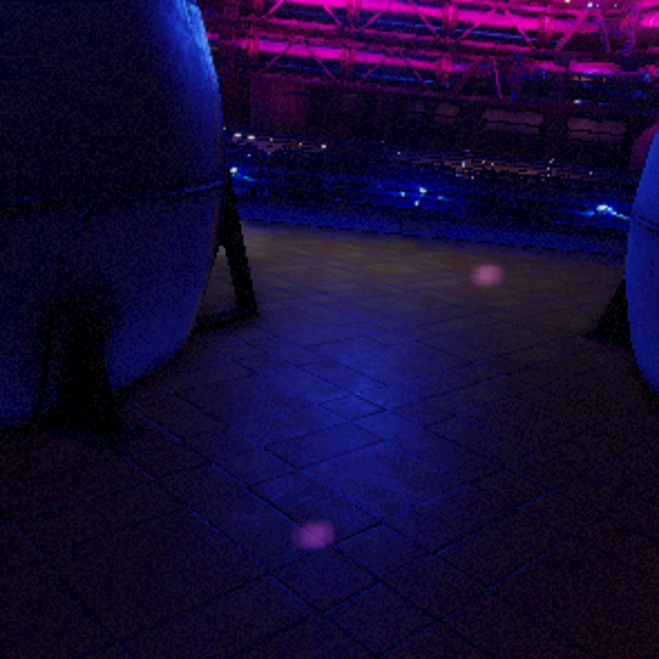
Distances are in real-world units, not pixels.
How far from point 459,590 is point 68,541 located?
2266 millimetres

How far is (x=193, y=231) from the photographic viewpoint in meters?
6.52

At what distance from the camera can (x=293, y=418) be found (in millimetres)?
6066

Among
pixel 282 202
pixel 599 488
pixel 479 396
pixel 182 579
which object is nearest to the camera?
pixel 182 579

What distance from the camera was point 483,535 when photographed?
445 cm

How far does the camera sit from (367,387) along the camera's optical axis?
270 inches

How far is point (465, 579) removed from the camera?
3.99m

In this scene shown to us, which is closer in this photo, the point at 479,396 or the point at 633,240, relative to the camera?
the point at 479,396

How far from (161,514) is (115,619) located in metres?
0.99

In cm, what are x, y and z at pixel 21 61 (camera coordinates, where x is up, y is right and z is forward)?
(163, -186, 484)

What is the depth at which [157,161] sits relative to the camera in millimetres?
5818

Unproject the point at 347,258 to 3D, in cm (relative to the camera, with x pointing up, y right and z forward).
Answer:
(122, 39, 1290)

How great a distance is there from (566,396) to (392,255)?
272 inches

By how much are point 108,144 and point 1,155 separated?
791 mm

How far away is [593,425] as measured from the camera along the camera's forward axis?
626 centimetres

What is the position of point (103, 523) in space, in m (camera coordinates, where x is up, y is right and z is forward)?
(-1.19, -1.34, 4.43)

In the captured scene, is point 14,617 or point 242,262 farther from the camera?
point 242,262

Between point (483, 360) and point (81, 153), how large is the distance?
4578 mm

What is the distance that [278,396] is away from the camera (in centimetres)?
652

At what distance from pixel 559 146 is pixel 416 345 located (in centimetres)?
3734

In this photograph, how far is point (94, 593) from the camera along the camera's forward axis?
3.80m

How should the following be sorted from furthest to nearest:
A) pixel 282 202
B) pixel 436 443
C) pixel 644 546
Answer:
pixel 282 202 > pixel 436 443 > pixel 644 546
